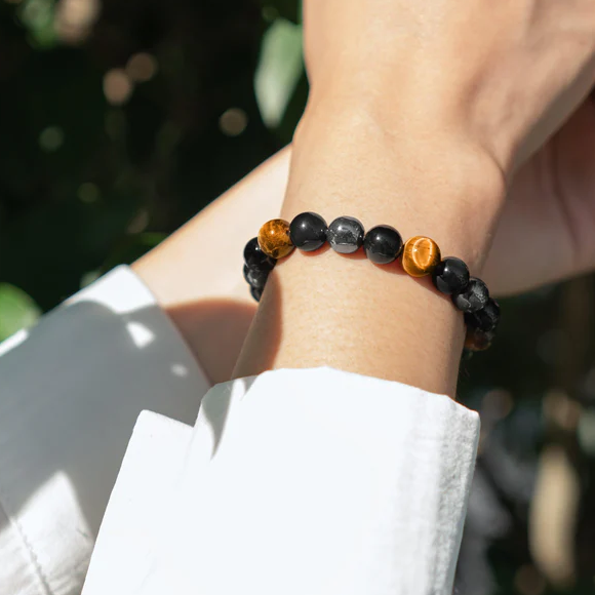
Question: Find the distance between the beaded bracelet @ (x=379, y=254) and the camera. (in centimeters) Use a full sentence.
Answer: The range from the camera to the beaded bracelet @ (x=379, y=254) is 32.7 cm.

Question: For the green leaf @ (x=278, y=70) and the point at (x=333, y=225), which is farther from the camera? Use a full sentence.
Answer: Seen from the camera, of the green leaf @ (x=278, y=70) and the point at (x=333, y=225) the further one is the green leaf @ (x=278, y=70).

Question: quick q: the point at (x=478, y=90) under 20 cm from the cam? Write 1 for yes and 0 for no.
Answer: 0

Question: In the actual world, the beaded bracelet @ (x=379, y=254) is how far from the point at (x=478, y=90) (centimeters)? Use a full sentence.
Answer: The distance from the beaded bracelet @ (x=379, y=254) to the point at (x=478, y=90) is 6.7 cm.

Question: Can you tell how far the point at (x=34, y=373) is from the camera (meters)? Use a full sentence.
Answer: Looking through the camera, the point at (x=34, y=373) is about 0.371 m away.

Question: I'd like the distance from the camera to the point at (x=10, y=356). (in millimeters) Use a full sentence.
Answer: The z-distance from the camera to the point at (x=10, y=356) is 373 mm.

